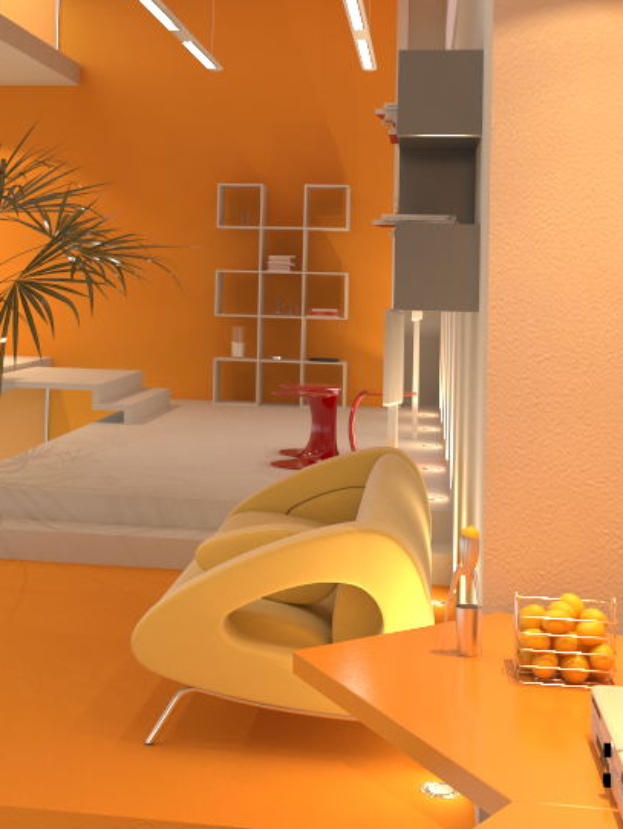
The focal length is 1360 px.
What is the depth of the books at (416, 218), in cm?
433.7
